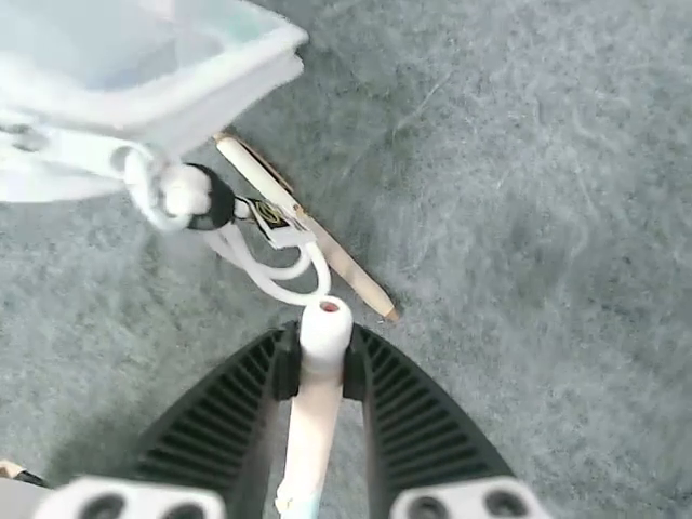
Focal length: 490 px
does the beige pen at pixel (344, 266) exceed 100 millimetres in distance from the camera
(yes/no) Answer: yes
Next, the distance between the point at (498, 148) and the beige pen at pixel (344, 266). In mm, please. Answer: 101
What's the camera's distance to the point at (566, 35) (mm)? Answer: 263
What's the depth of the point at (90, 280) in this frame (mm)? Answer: 272
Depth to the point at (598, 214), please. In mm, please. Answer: 245
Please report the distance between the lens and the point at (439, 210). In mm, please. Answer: 253
